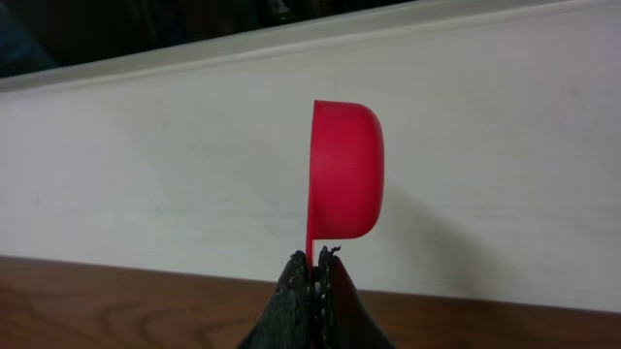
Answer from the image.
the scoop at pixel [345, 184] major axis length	4.7 cm
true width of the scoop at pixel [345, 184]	2.3 cm
